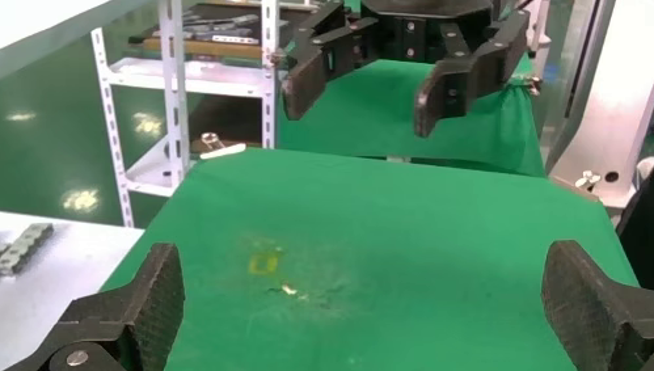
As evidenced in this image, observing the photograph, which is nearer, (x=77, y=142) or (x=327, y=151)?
(x=327, y=151)

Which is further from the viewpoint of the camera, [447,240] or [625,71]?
[625,71]

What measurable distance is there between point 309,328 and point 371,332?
61 mm

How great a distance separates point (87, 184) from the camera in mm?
2233

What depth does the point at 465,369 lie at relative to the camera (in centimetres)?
52.1

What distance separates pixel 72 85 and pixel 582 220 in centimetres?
296.3

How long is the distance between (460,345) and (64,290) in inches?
20.39

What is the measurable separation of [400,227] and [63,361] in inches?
24.99

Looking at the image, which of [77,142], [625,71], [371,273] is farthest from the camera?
[77,142]

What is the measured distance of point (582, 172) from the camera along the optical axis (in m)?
1.789

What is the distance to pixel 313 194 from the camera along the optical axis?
2.557 feet

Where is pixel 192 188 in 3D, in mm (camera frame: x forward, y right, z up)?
(779, -184, -4)

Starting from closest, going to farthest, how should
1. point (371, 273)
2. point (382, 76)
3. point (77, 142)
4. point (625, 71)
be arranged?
point (371, 273)
point (382, 76)
point (625, 71)
point (77, 142)

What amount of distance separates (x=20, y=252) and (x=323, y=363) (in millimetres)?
507

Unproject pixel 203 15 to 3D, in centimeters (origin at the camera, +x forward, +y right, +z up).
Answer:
(172.4, -36.6, 50.4)

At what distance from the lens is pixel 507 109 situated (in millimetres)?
1281

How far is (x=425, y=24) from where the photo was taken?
35.7 centimetres

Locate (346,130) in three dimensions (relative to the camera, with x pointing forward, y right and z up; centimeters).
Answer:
(137.0, 4.7, 12.9)

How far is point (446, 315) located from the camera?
58.4 cm

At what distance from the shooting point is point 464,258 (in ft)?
2.201

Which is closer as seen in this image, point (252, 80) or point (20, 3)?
point (20, 3)

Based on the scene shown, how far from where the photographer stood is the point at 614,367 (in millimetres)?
122

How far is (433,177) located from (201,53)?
90.8 cm
